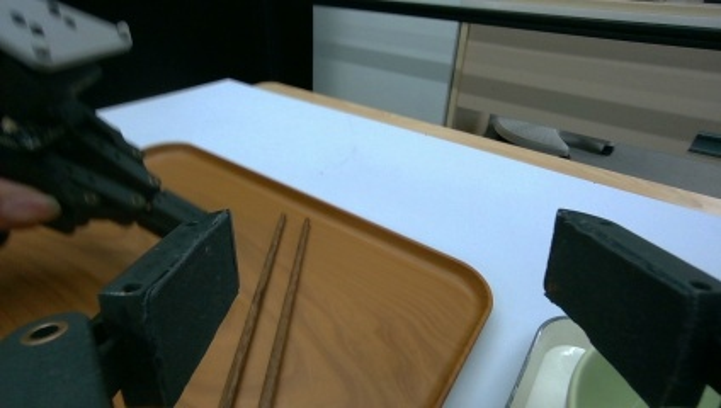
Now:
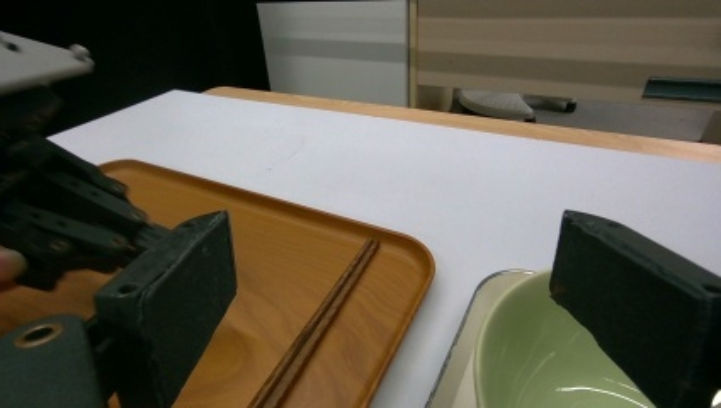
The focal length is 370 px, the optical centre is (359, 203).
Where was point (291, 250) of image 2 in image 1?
[343, 259]
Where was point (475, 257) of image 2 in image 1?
[531, 295]
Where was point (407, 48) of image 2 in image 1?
[452, 69]
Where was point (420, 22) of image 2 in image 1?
[469, 46]
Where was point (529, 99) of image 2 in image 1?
[566, 136]
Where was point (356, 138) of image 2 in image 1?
[408, 154]
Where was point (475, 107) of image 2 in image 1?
[509, 136]
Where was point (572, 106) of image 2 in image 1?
[609, 149]
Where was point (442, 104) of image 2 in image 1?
[477, 128]
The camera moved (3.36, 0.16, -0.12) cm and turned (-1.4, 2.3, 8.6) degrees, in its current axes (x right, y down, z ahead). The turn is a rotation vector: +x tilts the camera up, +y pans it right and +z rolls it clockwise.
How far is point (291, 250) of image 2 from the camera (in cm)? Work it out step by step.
Same point in image 1: (343, 259)
Lens distortion: small
Corrected for the turn = (343, 259) rotated by (1.4, -2.3, -8.6) degrees = (336, 253)
Disparity in x = 336 − 291 = 45 px
Pixels from centre = 336 − 359 = -23 px
Depth = (focal length × move right − pixels from centre × move ahead) ÷ disparity = (370 × 3.36 − (-23) × (-0.12)) ÷ 45 = (1243.2 − 2.76) ÷ 45 = 1240.44 ÷ 45 = 27.6 cm
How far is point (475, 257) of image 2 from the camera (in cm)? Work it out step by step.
Same point in image 1: (531, 295)
Lens distortion: small
Corrected for the turn = (531, 295) rotated by (1.4, -2.3, -8.6) degrees = (523, 259)
Disparity in x = 523 − 475 = 48 px
Pixels from centre = 523 − 359 = 164 px
Depth = (focal length × move right − pixels from centre × move ahead) ÷ disparity = (370 × 3.36 − 164 × (-0.12)) ÷ 48 = (1243.2 − (-19.68)) ÷ 48 = 1262.88 ÷ 48 = 26.3 cm
